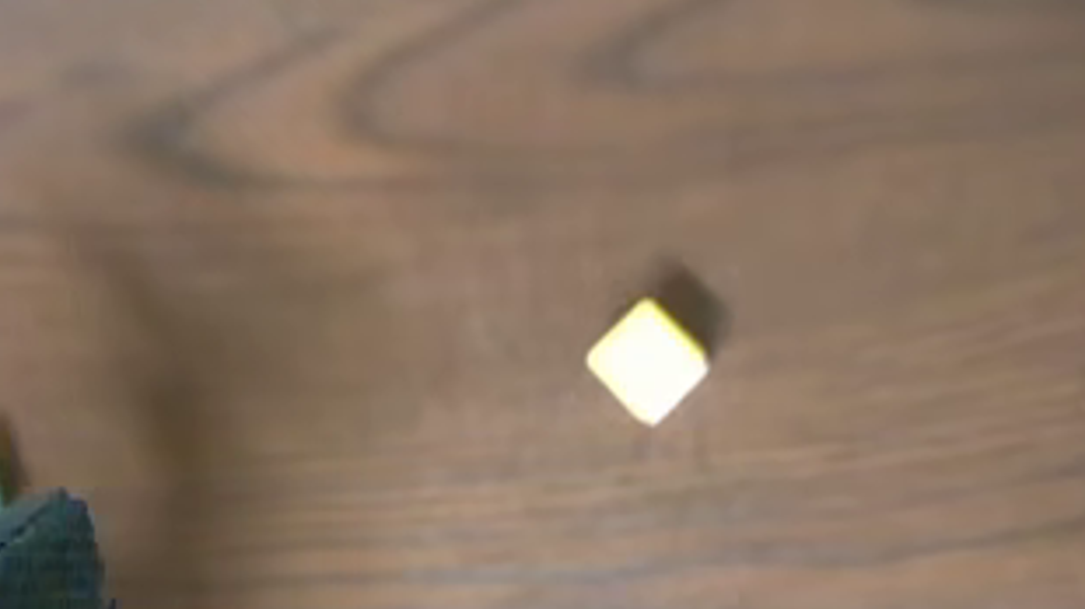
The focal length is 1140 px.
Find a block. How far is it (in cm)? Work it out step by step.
Position in the image: (645, 358)
Edge pixels: (614, 327), (683, 396)
Size in pixels = √((683 - 614)² + (396 - 327)²) = 98 px
Real size ≈ 3.4 cm
Distance = focal length × real size / size in pixels = 1140 × 3.4 / 98 = 39.6 cm
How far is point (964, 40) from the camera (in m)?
0.445
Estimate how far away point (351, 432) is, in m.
0.437
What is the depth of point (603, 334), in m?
0.432
